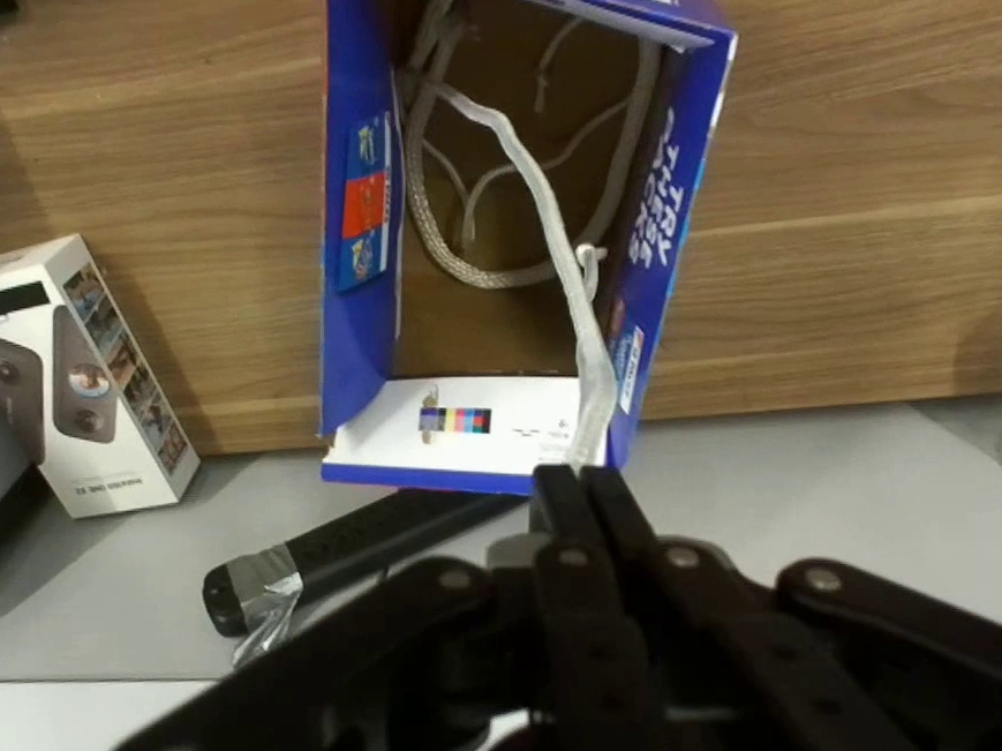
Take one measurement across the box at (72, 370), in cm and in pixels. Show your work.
True size ~ 12.1 cm
Opposite edges: (3, 408), (133, 339)
Size in pixels = sqrt((133 - 3)**2 + (408 - 339)**2) = 147 px
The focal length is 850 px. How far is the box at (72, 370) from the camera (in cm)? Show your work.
Distance = focal length * true size / size in pixels = 850 * 12.1 / 147 = 70.0 cm
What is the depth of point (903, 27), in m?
0.51
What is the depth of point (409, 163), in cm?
58.8
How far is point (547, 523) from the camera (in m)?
0.15
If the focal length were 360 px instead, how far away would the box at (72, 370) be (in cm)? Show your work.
Distance = focal length * true size / size in pixels = 360 * 12.1 / 147 = 29.6 cm
